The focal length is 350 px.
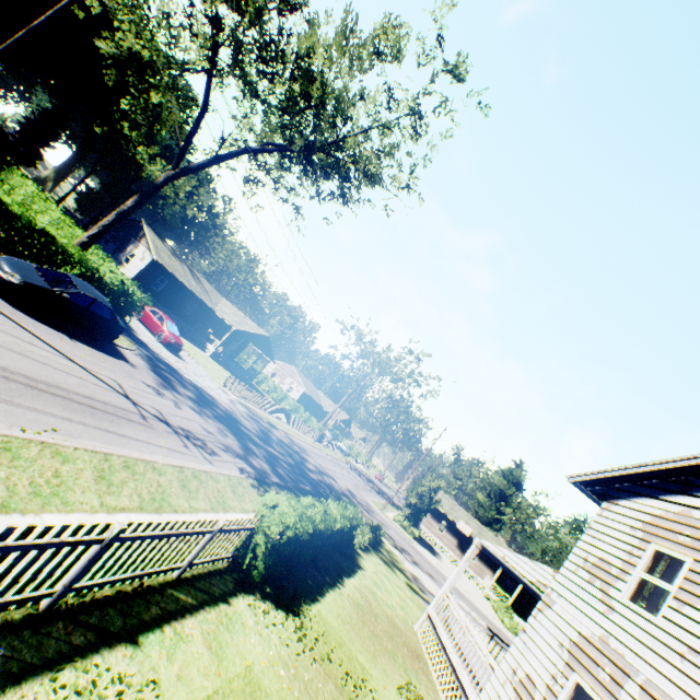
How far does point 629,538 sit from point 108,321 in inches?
765

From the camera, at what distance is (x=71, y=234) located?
77.0 feet

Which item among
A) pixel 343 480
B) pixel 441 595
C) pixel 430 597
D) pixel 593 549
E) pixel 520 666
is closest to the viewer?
pixel 520 666

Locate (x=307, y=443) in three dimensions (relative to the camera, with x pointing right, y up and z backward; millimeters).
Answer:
(-4865, -10804, -40438)

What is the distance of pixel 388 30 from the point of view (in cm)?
1541

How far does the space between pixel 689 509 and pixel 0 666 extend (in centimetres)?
1273

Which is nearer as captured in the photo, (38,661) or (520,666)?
(38,661)

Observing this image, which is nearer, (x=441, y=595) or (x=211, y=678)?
(x=211, y=678)

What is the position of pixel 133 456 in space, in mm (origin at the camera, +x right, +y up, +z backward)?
(-5598, -2764, -9070)

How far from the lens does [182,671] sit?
5.16 metres

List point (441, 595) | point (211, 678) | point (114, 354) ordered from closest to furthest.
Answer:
point (211, 678) → point (441, 595) → point (114, 354)

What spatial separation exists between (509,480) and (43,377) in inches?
2598

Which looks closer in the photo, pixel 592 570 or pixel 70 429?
pixel 70 429

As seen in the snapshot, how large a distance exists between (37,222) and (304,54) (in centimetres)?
1363

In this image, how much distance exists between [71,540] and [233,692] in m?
3.68

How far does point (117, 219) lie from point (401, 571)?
84.5ft

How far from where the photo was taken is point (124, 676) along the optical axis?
14.8 feet

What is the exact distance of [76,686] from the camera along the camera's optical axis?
4008 mm

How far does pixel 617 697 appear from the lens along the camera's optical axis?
6.97 meters

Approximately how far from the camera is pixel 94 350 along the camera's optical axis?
14.0 m

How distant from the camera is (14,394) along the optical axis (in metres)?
7.77

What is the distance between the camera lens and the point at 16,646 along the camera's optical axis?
3.93 m

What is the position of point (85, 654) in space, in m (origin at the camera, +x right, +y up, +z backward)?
(-3.31, -3.81, -4.38)
